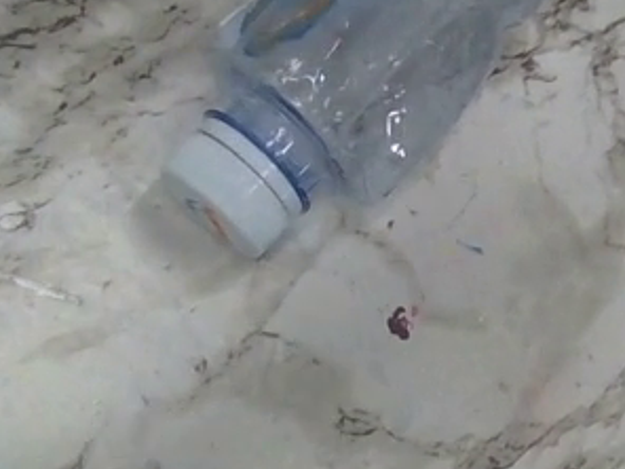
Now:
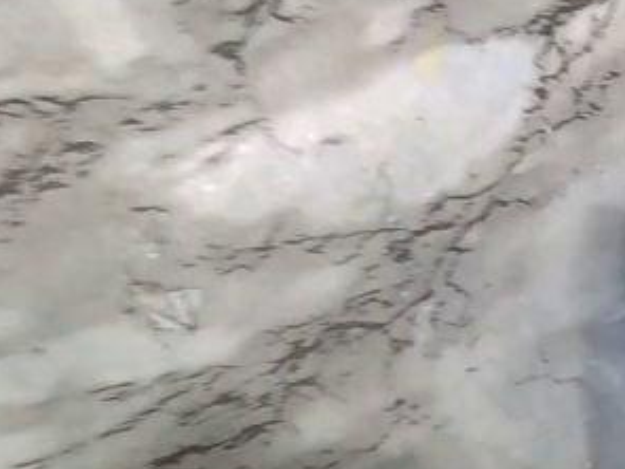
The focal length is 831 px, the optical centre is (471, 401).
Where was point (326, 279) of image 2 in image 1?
out of view
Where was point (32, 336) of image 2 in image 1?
out of view
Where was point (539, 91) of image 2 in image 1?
out of view
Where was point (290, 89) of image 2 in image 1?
out of view
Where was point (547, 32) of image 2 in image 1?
out of view
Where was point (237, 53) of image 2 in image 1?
out of view
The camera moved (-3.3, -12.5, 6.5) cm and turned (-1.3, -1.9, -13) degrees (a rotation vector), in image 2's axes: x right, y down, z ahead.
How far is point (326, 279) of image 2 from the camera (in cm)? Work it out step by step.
Match in image 1: out of view, so can't triangulate
Depth by eye ≈ 14.6 cm
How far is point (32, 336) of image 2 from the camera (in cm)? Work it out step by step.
Match in image 1: out of view, so can't triangulate
Depth by eye ≈ 12.4 cm
